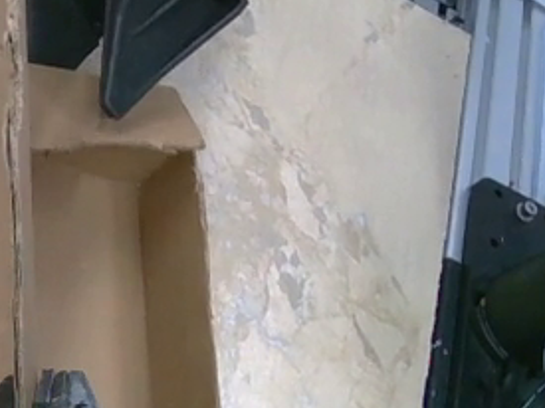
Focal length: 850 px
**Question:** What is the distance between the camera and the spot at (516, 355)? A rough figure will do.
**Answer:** 21 inches

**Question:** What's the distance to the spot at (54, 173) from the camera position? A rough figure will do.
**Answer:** 18 inches

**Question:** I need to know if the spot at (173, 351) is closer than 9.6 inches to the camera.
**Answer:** no

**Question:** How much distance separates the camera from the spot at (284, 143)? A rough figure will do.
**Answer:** 21 inches

